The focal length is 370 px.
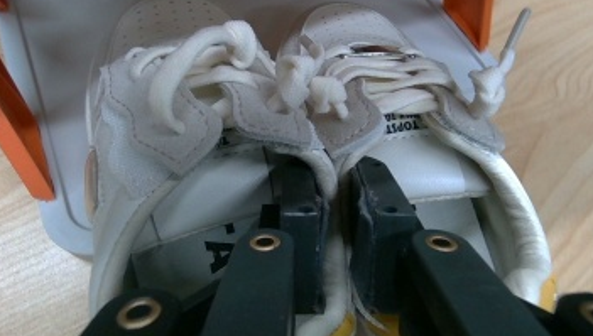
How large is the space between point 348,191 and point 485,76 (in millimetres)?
54

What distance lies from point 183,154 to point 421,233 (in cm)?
5.4

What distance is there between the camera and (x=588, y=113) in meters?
0.22

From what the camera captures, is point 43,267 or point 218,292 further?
point 43,267

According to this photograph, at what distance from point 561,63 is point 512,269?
201mm

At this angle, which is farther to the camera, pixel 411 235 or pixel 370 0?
pixel 370 0

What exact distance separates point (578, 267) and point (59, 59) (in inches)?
10.71

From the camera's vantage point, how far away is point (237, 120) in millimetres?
90

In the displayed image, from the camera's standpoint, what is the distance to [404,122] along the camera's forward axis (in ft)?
0.38

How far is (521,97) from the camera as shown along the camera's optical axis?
220 mm

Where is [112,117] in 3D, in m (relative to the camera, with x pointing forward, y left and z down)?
(0.092, 0.046, -0.013)

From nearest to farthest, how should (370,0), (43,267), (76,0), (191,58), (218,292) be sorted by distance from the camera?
(218,292) → (191,58) → (43,267) → (76,0) → (370,0)

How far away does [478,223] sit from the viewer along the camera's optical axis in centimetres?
12.2

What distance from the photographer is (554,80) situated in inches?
9.07

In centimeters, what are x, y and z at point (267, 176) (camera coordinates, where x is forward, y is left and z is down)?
(9.7, 0.8, 0.2)

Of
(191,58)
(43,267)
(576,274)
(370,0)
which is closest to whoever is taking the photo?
(191,58)

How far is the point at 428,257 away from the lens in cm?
6.6

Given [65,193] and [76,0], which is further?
[76,0]

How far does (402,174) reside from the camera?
0.347ft

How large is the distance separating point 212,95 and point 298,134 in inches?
1.02

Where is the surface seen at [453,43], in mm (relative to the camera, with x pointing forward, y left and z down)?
(217, -94, -75)

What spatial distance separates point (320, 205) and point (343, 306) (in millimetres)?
23

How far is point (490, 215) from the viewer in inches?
4.52
